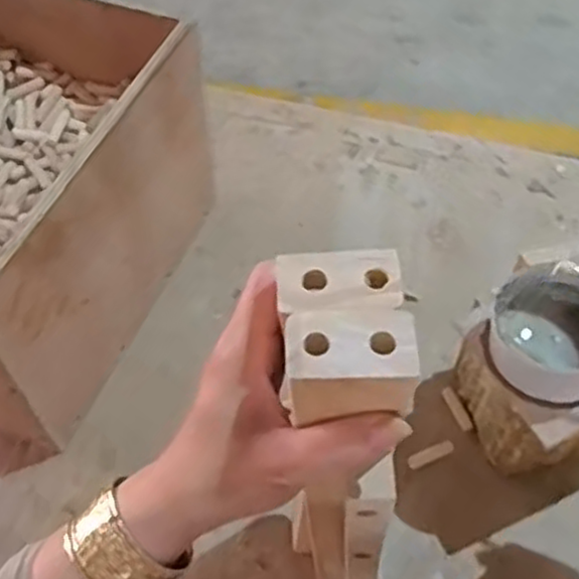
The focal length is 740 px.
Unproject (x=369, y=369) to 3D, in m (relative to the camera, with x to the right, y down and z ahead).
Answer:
(0.028, 0.028, 0.269)

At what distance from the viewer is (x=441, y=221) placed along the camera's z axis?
79.1 centimetres

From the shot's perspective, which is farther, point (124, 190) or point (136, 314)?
point (136, 314)

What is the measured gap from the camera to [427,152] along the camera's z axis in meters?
0.849

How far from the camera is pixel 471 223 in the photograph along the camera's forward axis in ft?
2.588

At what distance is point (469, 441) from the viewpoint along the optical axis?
0.653 metres

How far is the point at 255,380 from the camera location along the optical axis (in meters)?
0.311

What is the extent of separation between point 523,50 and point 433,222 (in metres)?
1.659

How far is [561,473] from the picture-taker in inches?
25.16

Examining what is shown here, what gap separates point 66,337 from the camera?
22.89 inches

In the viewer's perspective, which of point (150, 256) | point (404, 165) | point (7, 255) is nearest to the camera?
point (7, 255)

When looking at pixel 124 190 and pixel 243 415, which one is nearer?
pixel 243 415

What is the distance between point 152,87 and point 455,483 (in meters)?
0.412

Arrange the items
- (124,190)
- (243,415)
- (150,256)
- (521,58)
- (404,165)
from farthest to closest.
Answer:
(521,58) → (404,165) → (150,256) → (124,190) → (243,415)

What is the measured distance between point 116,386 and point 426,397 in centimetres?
29.1

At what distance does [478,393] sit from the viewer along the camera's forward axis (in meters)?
0.622

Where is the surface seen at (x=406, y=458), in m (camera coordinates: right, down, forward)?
(0.097, 0.143, 0.645)

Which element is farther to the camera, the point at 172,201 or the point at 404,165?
the point at 404,165

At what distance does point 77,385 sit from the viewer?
63.1 centimetres

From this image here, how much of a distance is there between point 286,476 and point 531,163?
25.36 inches

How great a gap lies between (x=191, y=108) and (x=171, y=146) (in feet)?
0.130

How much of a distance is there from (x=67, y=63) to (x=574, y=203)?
0.546 m

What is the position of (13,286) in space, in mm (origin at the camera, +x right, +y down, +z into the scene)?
(-187, -3, 484)
